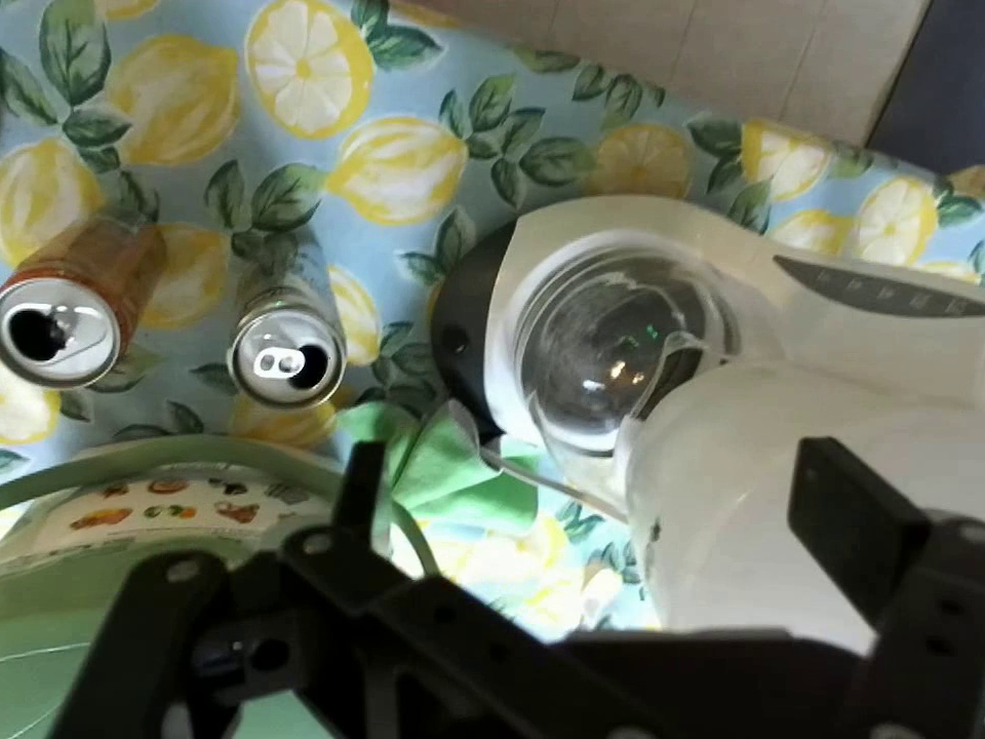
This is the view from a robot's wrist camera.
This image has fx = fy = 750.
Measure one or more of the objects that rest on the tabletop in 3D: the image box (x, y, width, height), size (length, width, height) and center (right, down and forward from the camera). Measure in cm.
1. soda can: [227, 237, 119, 173]; [5.5, 5.3, 15.6]; [-11.6, -3.6, 42.2] cm

